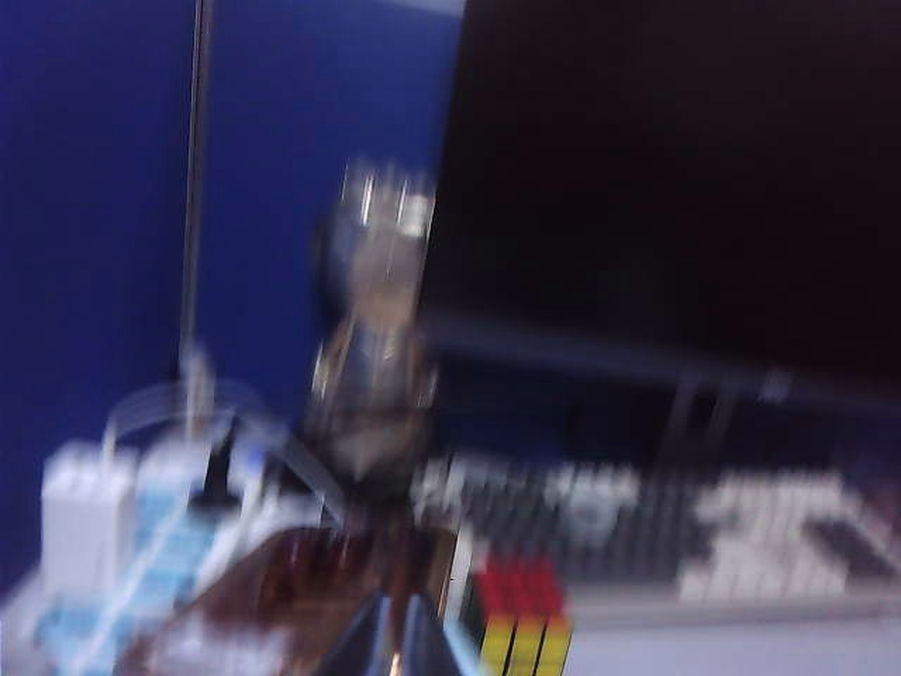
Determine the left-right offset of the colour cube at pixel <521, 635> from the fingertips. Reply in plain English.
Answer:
The off-center distance of the colour cube at pixel <521, 635> from the gripper centerline is 43 millimeters right.
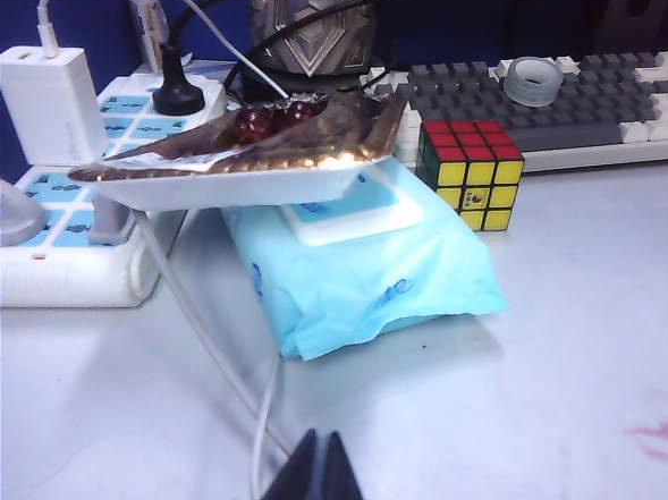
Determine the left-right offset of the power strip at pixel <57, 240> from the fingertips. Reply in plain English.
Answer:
The off-center distance of the power strip at pixel <57, 240> from the gripper centerline is 161 millimeters left.
